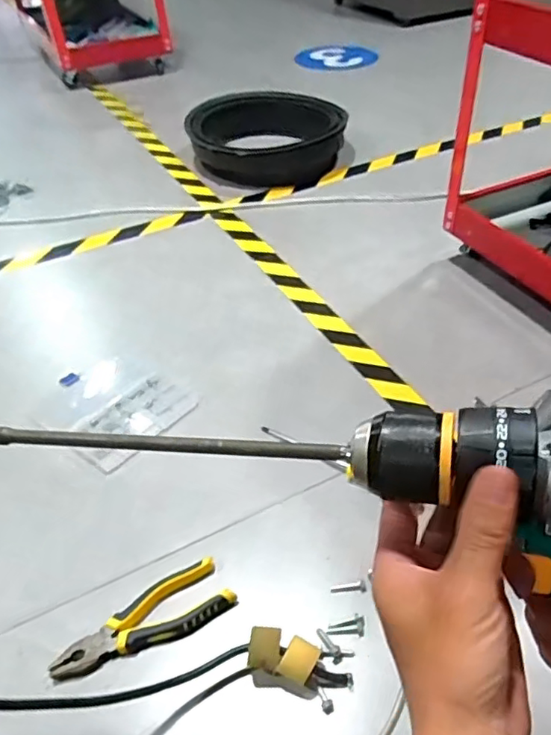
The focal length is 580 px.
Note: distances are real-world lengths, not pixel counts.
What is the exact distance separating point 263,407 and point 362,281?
1.266 feet

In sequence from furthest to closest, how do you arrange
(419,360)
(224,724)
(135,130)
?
1. (135,130)
2. (419,360)
3. (224,724)

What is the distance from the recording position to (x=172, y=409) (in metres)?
0.87

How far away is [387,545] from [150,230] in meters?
1.14

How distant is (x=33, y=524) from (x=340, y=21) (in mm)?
2394

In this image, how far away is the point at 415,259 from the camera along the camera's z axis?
3.910 feet

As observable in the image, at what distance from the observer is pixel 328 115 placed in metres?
1.55

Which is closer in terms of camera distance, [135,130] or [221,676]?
[221,676]

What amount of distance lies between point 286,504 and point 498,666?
20.00 inches

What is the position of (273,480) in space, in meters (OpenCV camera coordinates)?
(0.000, 0.154, 0.772)

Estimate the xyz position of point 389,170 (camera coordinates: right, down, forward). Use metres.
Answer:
(0.274, -0.449, 1.413)

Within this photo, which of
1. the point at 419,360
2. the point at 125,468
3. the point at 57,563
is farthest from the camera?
the point at 419,360

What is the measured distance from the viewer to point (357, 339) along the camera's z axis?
96.7 centimetres

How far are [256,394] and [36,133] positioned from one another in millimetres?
1092

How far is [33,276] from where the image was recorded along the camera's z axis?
1.20 m

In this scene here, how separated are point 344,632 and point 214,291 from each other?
0.72 meters

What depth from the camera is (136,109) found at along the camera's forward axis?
6.264ft

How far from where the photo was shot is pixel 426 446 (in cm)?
25.3

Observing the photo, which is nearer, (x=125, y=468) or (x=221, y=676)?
(x=221, y=676)

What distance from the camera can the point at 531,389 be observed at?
84.3 centimetres

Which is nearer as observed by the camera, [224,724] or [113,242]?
[224,724]

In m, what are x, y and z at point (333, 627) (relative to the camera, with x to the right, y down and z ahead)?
(0.063, 0.279, 0.588)

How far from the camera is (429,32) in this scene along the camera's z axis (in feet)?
7.76
